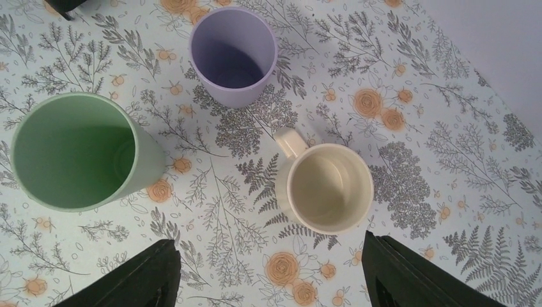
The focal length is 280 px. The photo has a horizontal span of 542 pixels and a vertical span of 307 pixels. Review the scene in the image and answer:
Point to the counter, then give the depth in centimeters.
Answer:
(447, 147), 37.3 centimeters

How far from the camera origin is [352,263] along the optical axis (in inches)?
13.49

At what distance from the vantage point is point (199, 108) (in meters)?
0.338

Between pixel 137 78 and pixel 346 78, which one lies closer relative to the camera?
pixel 137 78

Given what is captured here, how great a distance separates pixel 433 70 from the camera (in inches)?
15.01

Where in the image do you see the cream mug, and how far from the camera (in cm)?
[329,188], 34.5 cm

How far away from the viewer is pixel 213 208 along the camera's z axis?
1.081 feet

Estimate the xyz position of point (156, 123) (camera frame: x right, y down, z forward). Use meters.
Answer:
(-0.139, -0.040, 0.331)

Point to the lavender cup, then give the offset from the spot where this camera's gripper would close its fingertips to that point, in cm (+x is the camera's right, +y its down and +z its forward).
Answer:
[233,48], offset (-4.5, -15.3, 20.7)

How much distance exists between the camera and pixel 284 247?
335mm

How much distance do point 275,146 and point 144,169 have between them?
16.1 centimetres

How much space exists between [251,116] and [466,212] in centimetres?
31.5

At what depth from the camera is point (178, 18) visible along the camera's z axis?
346 millimetres

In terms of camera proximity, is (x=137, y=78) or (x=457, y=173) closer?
(x=137, y=78)

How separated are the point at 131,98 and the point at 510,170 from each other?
1.685 feet

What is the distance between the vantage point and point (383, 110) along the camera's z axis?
36.7 cm

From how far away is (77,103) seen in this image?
21.1cm

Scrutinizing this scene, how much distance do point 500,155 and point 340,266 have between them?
0.276 m

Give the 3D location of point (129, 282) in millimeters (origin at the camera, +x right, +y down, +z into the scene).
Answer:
(-34, 30, 65)

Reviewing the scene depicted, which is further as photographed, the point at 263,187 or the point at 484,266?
the point at 484,266
